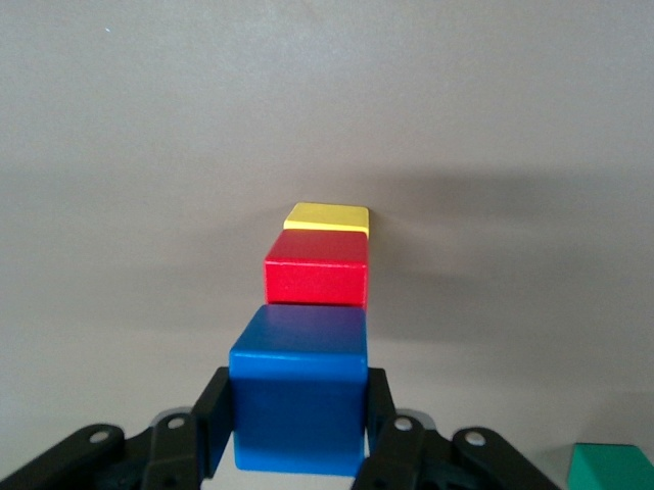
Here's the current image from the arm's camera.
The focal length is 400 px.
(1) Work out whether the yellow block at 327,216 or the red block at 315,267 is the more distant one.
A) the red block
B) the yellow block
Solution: B
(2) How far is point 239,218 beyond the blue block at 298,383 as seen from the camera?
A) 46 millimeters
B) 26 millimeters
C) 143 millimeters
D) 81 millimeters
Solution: C
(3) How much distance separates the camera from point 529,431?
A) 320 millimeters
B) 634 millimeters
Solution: A
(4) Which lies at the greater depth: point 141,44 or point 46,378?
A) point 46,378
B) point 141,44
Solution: A
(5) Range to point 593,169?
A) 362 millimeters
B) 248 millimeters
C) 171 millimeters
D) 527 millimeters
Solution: B
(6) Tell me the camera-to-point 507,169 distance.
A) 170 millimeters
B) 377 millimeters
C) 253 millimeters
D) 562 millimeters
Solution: C
